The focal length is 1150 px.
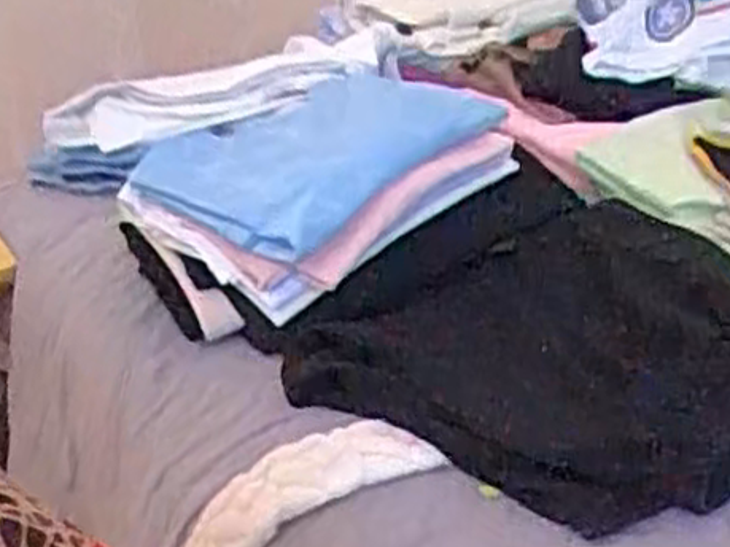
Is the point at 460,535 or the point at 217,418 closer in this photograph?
the point at 460,535

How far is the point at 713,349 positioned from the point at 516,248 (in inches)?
6.37

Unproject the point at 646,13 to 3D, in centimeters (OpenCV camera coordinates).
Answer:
(22.3, -20.6, 93.1)

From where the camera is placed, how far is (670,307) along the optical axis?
2.081 feet

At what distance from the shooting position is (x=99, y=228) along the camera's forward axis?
89.1 centimetres

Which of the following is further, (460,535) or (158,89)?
(158,89)

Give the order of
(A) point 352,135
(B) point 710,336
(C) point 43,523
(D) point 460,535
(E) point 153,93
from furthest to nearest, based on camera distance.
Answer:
(E) point 153,93
(A) point 352,135
(B) point 710,336
(D) point 460,535
(C) point 43,523

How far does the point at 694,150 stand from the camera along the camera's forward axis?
0.811 m

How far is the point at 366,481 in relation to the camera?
1.915 ft

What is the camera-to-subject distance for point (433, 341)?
26.45 inches

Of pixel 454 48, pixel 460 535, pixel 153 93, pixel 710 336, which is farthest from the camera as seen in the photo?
pixel 454 48

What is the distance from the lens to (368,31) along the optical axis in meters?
1.170

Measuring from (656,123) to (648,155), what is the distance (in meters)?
0.027

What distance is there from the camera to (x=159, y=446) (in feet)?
2.220

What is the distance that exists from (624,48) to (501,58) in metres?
0.122

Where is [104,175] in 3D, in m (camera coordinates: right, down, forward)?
(-0.219, -0.082, 0.964)

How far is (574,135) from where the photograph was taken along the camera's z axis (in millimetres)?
900

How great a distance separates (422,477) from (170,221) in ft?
0.864

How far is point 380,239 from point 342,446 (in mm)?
140

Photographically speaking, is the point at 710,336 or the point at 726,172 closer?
the point at 710,336

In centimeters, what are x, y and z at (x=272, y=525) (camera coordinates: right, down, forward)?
(-4.7, 12.9, 58.3)

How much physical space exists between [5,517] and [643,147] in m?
0.648

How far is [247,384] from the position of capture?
26.81 inches
